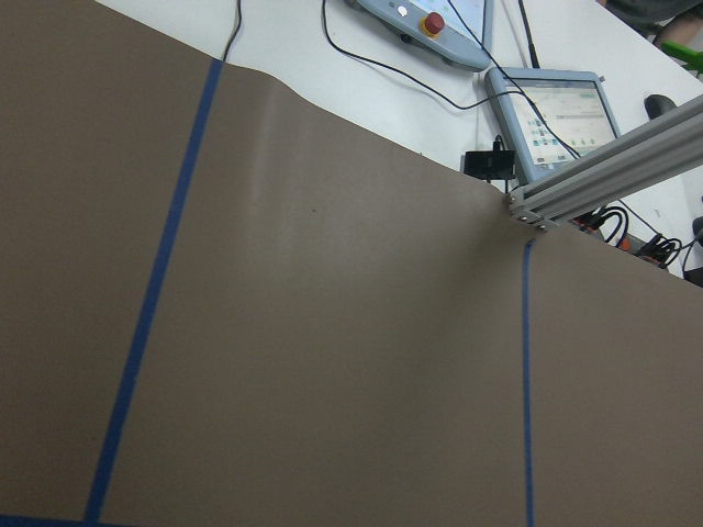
[INFO] the spot at pixel (370, 495) z distance from camera: 0.436 metres
[INFO] distance camera to the spot at pixel (158, 199): 0.417 metres
[INFO] foreground pick, the spot at pixel (189, 309) vs the spot at pixel (368, 350): the spot at pixel (189, 309)
[INFO] camera depth of the spot at pixel (628, 463): 0.607 metres
[INFO] nearest to cam (the spot at pixel (69, 136)|the spot at pixel (522, 358)): the spot at pixel (69, 136)
